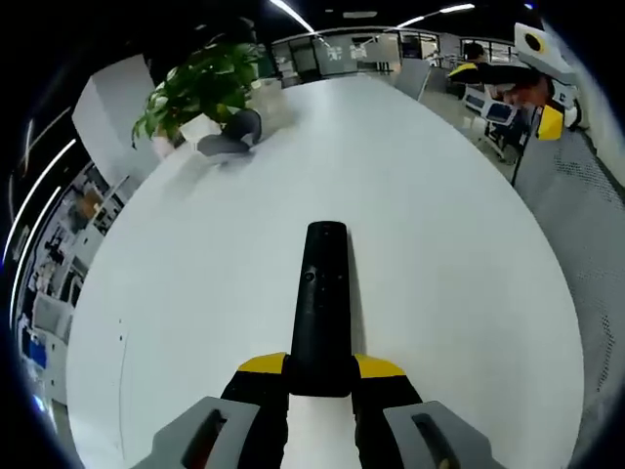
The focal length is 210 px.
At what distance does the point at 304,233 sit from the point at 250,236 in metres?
0.067

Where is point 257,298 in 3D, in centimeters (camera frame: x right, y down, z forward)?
(-6.2, 4.4, 18.3)

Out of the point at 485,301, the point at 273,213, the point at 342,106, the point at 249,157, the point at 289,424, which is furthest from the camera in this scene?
the point at 342,106

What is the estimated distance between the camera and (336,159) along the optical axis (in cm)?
29.6

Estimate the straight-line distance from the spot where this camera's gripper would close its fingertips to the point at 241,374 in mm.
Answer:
58

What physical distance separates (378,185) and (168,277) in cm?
30.8

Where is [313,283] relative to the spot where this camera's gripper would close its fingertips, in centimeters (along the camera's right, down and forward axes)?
(-0.4, -2.9, 1.4)

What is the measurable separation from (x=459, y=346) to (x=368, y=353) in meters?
0.073

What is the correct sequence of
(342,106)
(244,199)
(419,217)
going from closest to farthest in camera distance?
1. (419,217)
2. (244,199)
3. (342,106)

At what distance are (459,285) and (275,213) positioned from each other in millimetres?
216

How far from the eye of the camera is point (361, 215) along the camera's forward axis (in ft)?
0.711

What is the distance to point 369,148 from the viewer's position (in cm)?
30.1

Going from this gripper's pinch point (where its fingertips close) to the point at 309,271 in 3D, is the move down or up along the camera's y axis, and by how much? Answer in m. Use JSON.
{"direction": "up", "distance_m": 0.036}

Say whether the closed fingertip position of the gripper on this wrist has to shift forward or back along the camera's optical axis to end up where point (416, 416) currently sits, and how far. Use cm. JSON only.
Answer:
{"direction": "back", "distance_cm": 7.7}

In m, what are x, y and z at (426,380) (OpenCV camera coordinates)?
(0.075, 0.093, 0.114)

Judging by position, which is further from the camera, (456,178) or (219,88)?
(219,88)

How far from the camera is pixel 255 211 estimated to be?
0.259 meters

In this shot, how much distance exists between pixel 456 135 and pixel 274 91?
16.84 inches

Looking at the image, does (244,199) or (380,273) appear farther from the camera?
(244,199)

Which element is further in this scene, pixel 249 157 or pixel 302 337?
pixel 249 157

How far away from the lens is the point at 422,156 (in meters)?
0.266

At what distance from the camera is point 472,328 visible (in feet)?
0.411

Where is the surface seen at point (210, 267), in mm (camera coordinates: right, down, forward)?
(-134, 19, 220)

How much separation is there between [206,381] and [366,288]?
17.2cm

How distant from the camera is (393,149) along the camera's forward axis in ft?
0.948

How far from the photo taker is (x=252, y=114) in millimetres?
383

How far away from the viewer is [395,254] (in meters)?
0.181
